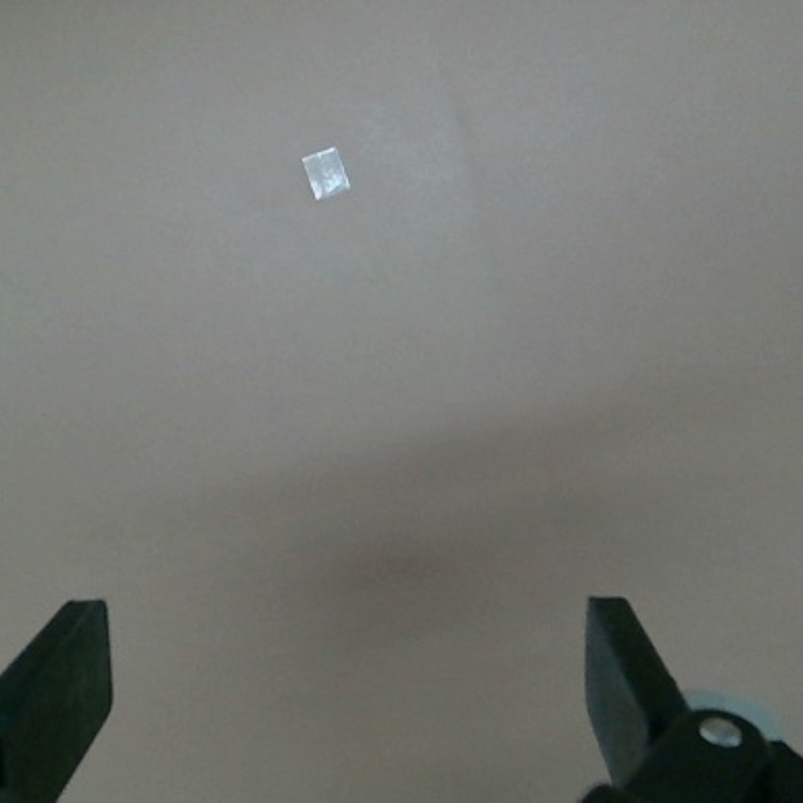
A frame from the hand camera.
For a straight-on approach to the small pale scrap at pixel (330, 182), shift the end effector 35 mm left and 114 mm up.
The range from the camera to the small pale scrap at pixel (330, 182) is 535 mm.
